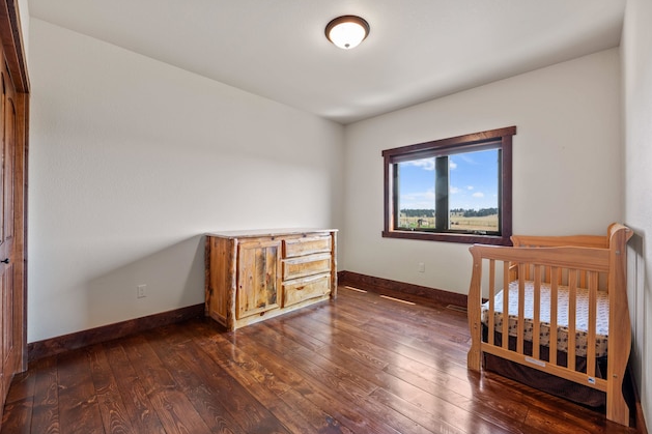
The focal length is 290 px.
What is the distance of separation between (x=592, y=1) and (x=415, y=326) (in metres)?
2.73

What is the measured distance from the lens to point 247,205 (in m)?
3.34

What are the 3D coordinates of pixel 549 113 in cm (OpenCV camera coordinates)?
(211, -98, 272)

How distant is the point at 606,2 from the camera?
6.22 ft

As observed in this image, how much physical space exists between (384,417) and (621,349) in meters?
1.28

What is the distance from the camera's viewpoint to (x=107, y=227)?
94.6 inches

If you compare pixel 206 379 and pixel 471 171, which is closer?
pixel 206 379

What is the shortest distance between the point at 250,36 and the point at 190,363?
98.6 inches

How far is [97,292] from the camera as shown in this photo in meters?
2.36

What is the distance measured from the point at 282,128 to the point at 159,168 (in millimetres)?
1582

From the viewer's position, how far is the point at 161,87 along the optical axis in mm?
2691

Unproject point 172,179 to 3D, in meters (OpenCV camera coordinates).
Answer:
(-1.47, -0.36, 2.76)

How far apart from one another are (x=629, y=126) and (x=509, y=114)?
113 centimetres

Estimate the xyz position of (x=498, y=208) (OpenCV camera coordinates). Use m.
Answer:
(1.88, -0.09, 3.14)

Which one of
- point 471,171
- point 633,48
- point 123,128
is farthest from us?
point 471,171

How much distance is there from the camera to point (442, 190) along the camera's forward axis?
11.8ft

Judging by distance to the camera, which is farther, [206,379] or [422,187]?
[422,187]

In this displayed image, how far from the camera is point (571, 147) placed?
8.57 ft

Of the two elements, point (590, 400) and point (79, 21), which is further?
point (79, 21)

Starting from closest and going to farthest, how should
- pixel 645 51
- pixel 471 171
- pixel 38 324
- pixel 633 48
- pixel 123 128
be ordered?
1. pixel 645 51
2. pixel 633 48
3. pixel 38 324
4. pixel 123 128
5. pixel 471 171

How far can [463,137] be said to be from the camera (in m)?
3.26

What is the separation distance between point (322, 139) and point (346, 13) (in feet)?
7.43

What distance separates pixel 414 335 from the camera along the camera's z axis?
2531mm
